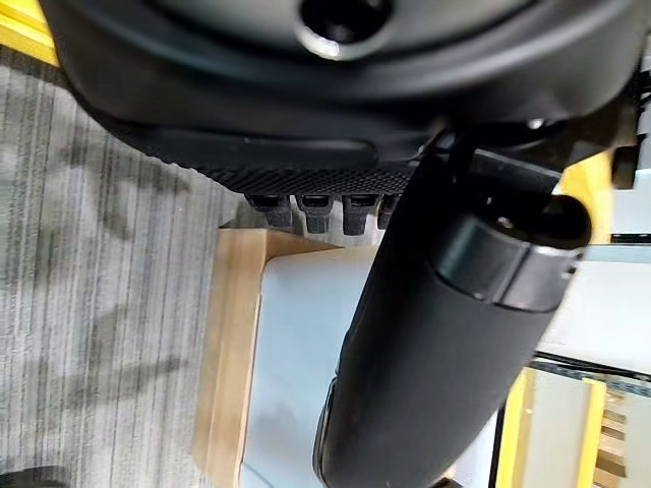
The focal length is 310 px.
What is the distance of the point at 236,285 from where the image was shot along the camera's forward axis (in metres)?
0.613

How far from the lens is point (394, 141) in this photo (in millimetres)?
58

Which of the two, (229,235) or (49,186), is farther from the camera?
(229,235)

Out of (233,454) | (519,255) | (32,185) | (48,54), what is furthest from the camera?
(233,454)

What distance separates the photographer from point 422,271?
6.1 cm

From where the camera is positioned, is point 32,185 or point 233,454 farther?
point 233,454

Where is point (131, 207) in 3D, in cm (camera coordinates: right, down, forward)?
(-39.5, -9.3, 58.2)

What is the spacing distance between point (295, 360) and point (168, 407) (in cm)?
41.1

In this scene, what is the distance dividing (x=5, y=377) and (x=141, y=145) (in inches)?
26.83

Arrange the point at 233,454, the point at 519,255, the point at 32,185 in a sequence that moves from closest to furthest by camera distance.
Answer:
the point at 519,255 → the point at 32,185 → the point at 233,454

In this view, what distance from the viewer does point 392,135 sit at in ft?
0.184

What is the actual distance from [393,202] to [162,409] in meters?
0.748

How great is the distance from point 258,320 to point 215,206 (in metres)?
0.302

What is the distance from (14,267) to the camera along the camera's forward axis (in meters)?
0.476

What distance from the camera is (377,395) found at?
7.4 cm

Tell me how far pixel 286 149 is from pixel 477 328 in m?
0.052

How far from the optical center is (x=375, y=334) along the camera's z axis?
0.072m

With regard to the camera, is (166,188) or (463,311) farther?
(166,188)

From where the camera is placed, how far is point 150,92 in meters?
0.049

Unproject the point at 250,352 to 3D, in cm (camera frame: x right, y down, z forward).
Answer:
(-16.4, 17.3, 56.0)

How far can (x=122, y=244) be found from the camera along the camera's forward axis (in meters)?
0.578

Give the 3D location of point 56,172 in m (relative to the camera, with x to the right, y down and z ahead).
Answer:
(-0.466, -0.139, 0.501)

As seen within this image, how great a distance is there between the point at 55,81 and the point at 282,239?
438mm
